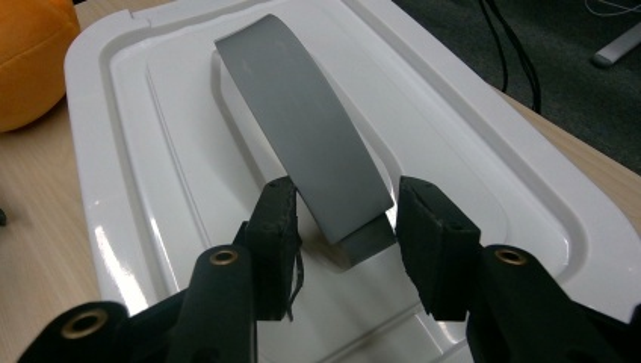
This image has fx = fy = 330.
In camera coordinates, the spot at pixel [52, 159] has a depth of 11.4 inches.
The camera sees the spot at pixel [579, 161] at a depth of 11.2 inches.
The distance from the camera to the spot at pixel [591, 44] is 51.9 inches.
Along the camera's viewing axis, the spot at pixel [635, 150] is 41.5 inches out.
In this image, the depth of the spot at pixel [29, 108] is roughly 11.4 inches.
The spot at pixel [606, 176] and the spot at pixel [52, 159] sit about 19.0 inches from each other.
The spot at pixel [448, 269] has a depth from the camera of 3.0 inches.
